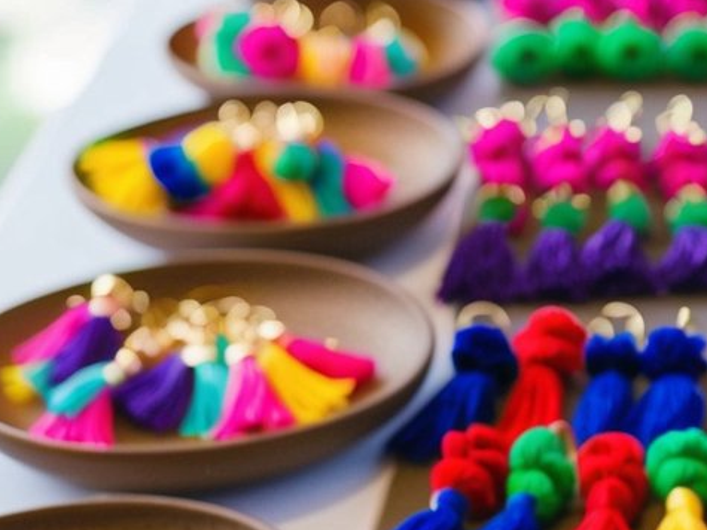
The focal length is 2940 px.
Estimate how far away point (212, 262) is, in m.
0.992
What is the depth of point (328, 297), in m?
0.984
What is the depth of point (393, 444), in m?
0.925
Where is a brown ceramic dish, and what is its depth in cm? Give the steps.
Location: (337, 237)
Edges: (84, 204), (463, 154)
Size in the image = sqrt((463 - 84)**2 + (204 - 154)**2) = 382 px
Real size ~ 14.0 cm
Depth = focal length * real size / size in the image = 2940 * 14.0 / 382 = 107.7 cm
